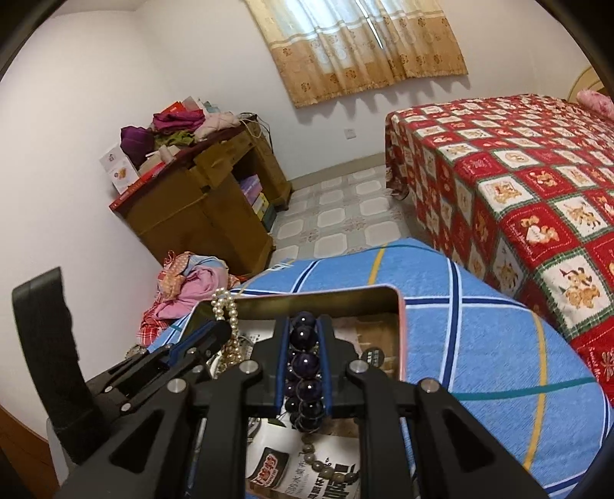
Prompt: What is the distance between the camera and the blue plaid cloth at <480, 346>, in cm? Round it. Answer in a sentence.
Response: Along the camera's viewing axis, the blue plaid cloth at <480, 346> is 12 cm out.

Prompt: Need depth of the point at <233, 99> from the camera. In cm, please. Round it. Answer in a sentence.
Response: The distance between the lens and the point at <233, 99> is 155 cm.

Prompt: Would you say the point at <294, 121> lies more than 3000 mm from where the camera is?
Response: no

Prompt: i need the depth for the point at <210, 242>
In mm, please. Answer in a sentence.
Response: From the lens, the point at <210, 242> is about 1087 mm away.

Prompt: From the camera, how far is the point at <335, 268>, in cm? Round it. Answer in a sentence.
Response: Seen from the camera, the point at <335, 268> lies at a depth of 25 cm.

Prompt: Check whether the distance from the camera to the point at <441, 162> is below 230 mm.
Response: no

